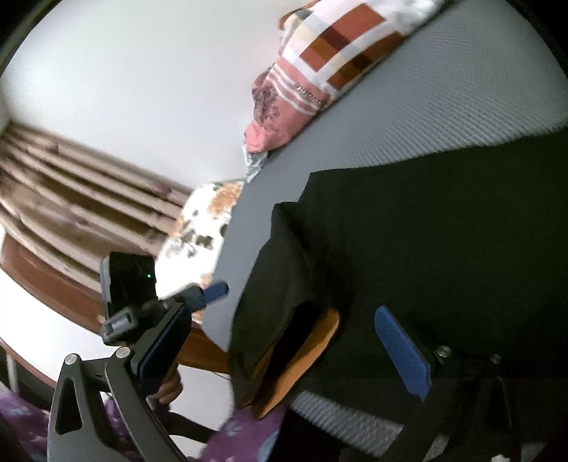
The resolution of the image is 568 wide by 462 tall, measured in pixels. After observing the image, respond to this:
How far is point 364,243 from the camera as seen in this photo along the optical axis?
0.17 metres

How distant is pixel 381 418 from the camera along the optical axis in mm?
96

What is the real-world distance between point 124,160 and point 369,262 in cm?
141.1

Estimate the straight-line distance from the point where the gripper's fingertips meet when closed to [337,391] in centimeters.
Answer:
8.6

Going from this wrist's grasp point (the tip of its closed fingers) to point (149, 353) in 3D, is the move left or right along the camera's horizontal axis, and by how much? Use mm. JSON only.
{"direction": "left", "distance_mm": 52}

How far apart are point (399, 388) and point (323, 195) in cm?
20.2

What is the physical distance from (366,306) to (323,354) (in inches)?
2.14

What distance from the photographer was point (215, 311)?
1.778ft

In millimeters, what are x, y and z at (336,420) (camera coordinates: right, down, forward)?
(41, 139, 124)

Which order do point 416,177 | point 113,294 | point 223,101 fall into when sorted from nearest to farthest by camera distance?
point 416,177, point 113,294, point 223,101

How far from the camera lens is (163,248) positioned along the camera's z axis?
2.872 ft

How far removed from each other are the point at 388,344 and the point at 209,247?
76.8cm

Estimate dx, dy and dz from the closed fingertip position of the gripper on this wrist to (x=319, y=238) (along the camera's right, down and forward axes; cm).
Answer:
(3.6, -4.0, 9.2)

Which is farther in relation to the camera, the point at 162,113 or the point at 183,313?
the point at 162,113

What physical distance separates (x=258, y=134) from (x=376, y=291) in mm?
550

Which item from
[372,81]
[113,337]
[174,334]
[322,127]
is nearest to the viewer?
[174,334]

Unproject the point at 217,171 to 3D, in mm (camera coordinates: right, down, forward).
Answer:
(-310, -338, 970)

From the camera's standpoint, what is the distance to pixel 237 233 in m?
0.62

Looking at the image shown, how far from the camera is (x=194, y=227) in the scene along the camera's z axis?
2.856 feet

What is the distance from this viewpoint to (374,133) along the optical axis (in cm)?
22.2

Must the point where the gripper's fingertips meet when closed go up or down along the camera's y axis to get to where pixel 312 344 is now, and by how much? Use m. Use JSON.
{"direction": "down", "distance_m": 0.050}

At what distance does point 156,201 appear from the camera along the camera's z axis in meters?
1.06

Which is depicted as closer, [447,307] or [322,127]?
[447,307]

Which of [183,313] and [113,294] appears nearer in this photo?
[183,313]

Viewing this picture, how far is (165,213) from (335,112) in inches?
41.72

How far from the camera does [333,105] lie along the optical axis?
0.36 metres

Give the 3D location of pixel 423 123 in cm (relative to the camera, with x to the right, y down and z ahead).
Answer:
(13.6, -11.4, 15.6)
